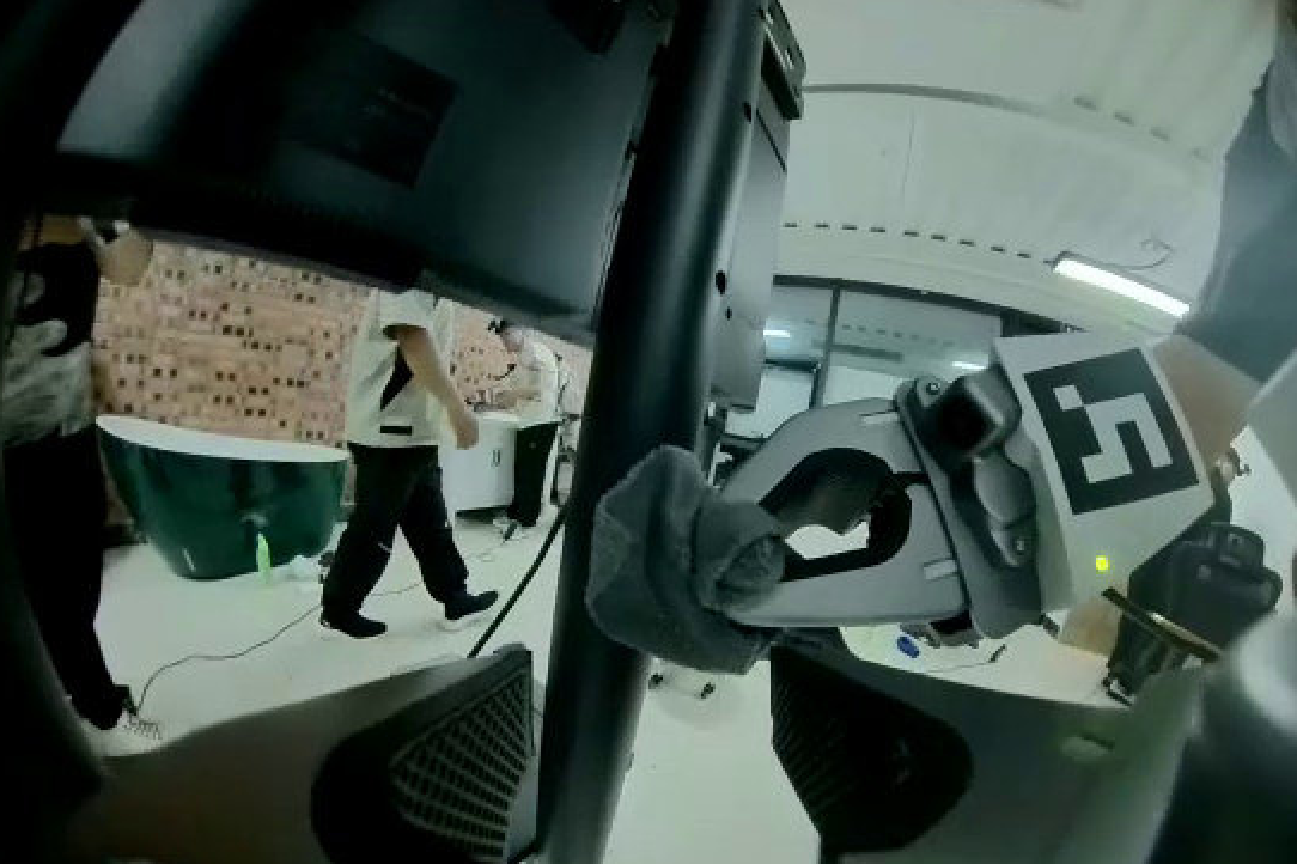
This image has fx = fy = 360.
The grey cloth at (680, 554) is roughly 6.1 centimeters across.
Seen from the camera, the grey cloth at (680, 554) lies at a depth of 11.0 centimeters.
